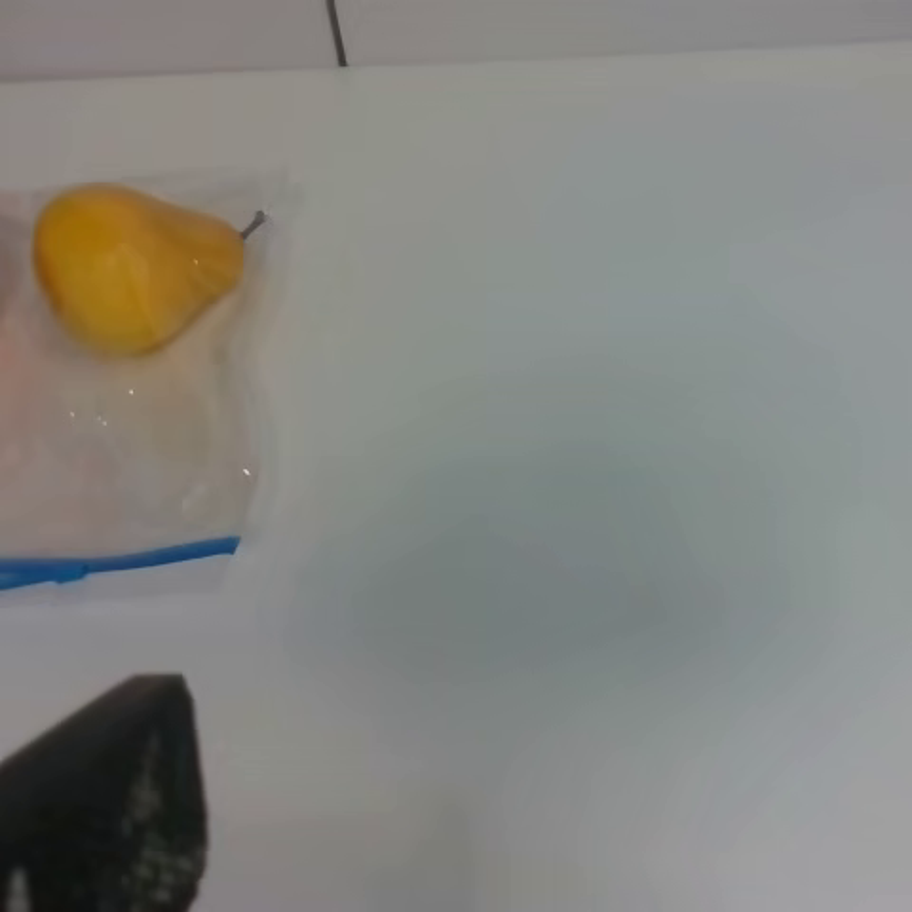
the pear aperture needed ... 8.0 centimeters
